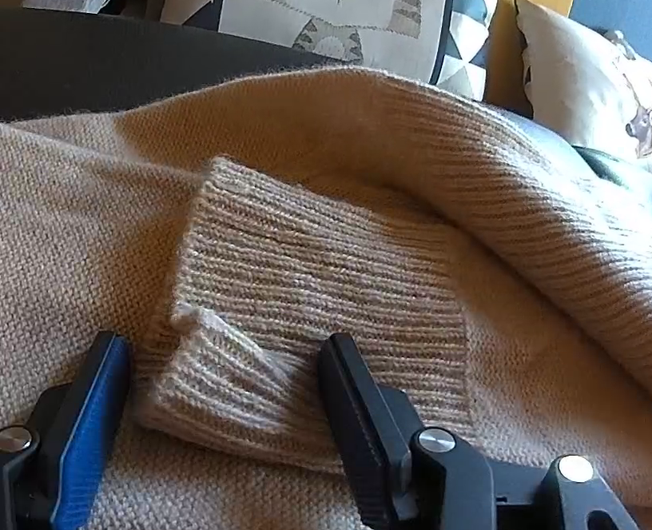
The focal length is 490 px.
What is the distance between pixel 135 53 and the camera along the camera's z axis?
241 mm

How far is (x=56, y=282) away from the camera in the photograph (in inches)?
4.45

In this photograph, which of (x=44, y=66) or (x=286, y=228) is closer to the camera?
(x=286, y=228)

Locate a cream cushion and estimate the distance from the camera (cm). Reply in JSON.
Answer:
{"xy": [604, 85], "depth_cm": 73.2}

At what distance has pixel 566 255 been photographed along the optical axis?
147 millimetres

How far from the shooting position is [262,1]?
23.01 inches

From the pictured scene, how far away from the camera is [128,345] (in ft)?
0.352

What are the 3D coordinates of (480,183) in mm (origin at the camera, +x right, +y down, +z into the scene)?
(51, -25, 155)

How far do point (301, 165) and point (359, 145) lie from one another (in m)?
0.021

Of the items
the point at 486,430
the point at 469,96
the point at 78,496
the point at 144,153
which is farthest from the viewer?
the point at 469,96

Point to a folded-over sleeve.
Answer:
(610, 231)

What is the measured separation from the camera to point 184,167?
15.9 centimetres

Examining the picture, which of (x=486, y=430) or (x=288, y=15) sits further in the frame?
(x=288, y=15)

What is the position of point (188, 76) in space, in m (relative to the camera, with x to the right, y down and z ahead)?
(-0.070, -0.099, 0.238)

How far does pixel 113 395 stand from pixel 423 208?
0.384 ft

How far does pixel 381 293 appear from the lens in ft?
0.445

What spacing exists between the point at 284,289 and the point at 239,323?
0.62 inches

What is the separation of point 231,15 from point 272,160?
51.7cm

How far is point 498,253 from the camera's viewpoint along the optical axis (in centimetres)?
16.0
